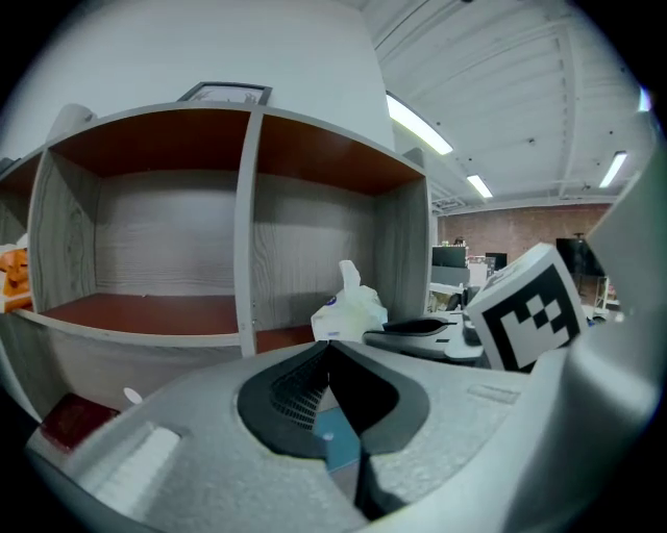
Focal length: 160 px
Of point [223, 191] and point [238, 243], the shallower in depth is point [238, 243].
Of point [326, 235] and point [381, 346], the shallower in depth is point [381, 346].
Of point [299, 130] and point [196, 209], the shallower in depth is point [299, 130].
